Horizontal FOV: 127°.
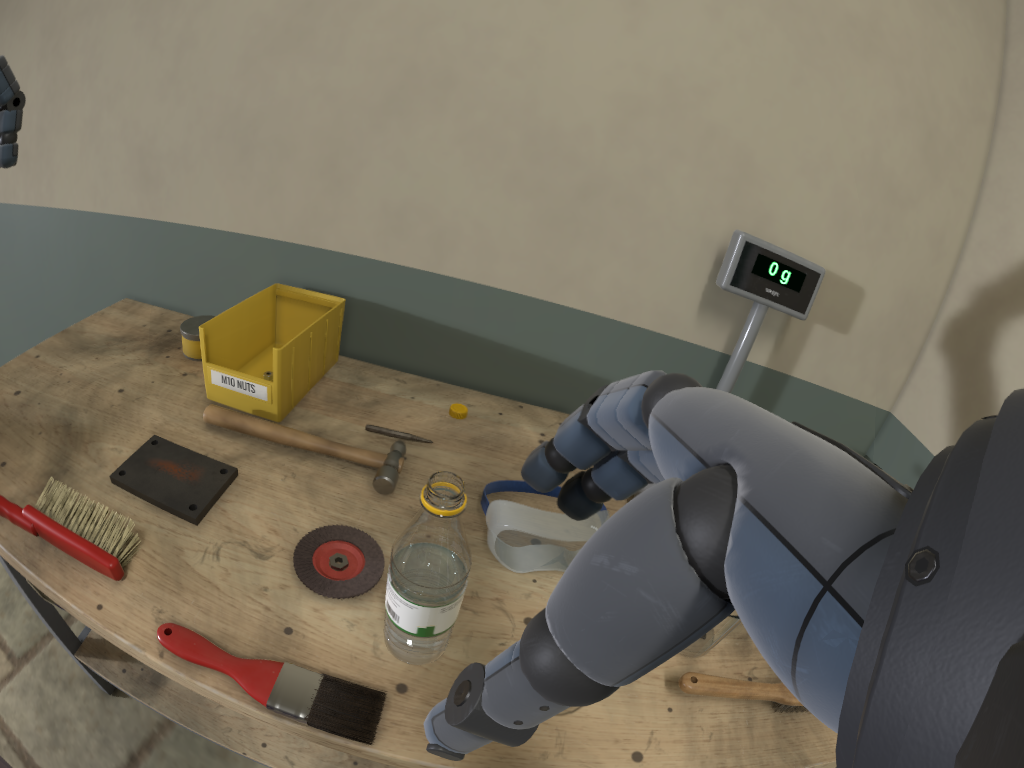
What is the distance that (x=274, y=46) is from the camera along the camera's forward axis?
59.1 centimetres

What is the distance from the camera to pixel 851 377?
2.580 ft

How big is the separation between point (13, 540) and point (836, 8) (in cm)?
142.4

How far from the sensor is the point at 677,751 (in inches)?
12.99

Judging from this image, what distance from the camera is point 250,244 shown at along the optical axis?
30.07 inches

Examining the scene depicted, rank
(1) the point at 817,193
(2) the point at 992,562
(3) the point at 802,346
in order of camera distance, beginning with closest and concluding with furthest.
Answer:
(2) the point at 992,562
(1) the point at 817,193
(3) the point at 802,346

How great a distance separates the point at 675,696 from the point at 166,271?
116.4cm

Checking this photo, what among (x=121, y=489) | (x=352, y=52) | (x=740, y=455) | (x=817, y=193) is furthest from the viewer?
(x=817, y=193)

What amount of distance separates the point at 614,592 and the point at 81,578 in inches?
21.52

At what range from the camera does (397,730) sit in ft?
1.016

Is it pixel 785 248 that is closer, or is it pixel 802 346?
pixel 785 248

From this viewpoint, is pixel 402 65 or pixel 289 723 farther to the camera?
pixel 402 65

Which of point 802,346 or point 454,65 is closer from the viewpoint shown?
point 454,65

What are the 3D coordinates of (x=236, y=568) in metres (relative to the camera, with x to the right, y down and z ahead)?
(-0.290, 0.194, 0.401)

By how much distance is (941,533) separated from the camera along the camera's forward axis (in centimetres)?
2.9

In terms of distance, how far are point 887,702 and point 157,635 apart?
489 mm

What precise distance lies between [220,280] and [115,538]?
0.614 meters

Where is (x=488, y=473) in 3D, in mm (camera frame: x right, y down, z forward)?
(-34, 129, 659)

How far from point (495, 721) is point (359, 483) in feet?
1.731

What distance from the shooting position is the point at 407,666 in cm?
37.0

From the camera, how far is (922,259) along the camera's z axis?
65.5cm

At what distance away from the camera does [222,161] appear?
69.0 cm

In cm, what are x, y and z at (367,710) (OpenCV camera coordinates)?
(-12.1, 27.3, 30.8)
